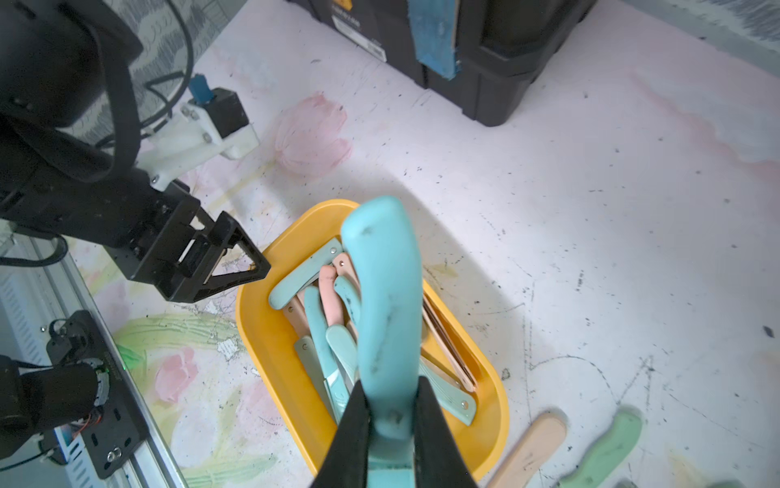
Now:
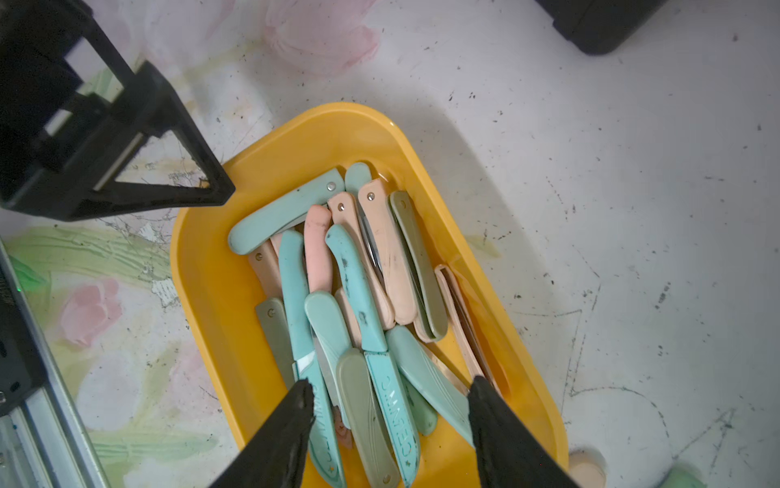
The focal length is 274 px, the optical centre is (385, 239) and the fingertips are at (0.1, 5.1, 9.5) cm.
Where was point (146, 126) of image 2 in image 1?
[227, 244]
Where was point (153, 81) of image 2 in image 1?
[228, 221]
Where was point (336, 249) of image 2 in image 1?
[341, 292]
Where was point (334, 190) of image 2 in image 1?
[335, 252]
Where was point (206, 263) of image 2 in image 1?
[257, 319]
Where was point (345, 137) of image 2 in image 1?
[338, 217]
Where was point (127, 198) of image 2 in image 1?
[214, 285]
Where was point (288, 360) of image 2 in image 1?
[320, 379]
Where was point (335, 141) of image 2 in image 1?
[332, 220]
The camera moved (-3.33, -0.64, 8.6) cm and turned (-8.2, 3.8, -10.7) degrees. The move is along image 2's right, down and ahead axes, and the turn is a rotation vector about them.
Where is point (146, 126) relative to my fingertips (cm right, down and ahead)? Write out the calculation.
Match in image 1: (227, 244)
Lens distortion: small
With the camera's turn undone = (227, 244) rotated by (8.2, -3.8, 10.7) degrees = (205, 171)
Parallax in x = 205 - 146 = 59 px
Pixels from centre = 205 - 385 = -180 px
Depth = (focal length * move right - pixels from centre * move ahead) / parallax = (274 * (-3.33) - (-180) * 8.6) / 59 = (-912.42 - (-1548)) / 59 = 635.58 / 59 = 10.8 cm
Right of the camera: about -9.5 cm
Down from the camera: about -4.2 cm
Offset = (right, down, depth) - fingertips = (-9.5, -4.2, 10.8) - (0.1, 5.1, 9.5) = (-9.6, -9.3, 1.3) cm
Would closing now pinch that exact spot? no
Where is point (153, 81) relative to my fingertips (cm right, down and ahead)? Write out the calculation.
Match in image 1: (228, 221)
Lens distortion: small, but non-square pixels can throw off triangulation
Depth by eye: about 10.7 cm
Right of the camera: about -9.1 cm
Down from the camera: about -5.8 cm
Offset = (right, down, depth) - fingertips = (-9.1, -5.8, 10.7) - (0.1, 5.1, 9.5) = (-9.2, -10.9, 1.2) cm
Would closing now pinch that exact spot? no
